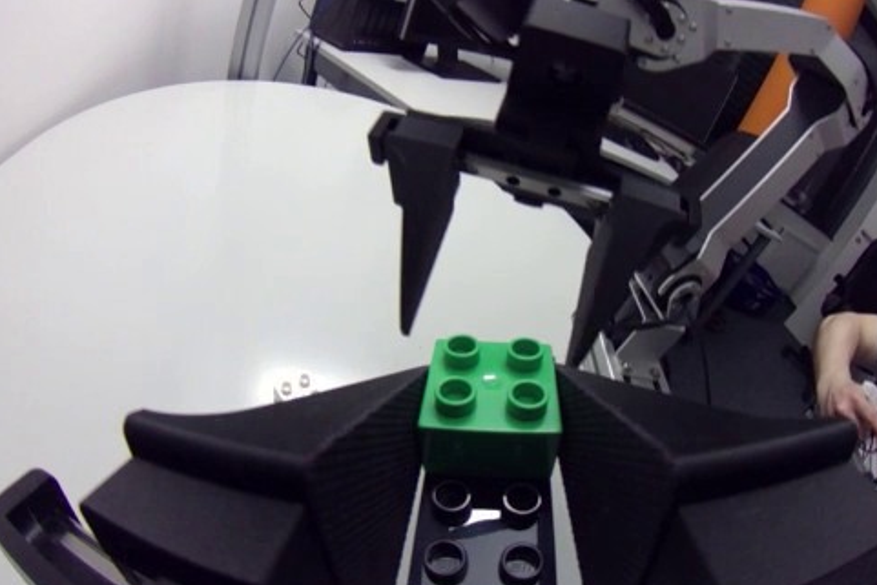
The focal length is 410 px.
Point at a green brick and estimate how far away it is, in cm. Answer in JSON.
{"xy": [489, 420], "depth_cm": 8.5}
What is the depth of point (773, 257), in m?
2.55
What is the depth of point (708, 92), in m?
1.56
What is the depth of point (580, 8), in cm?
14.1
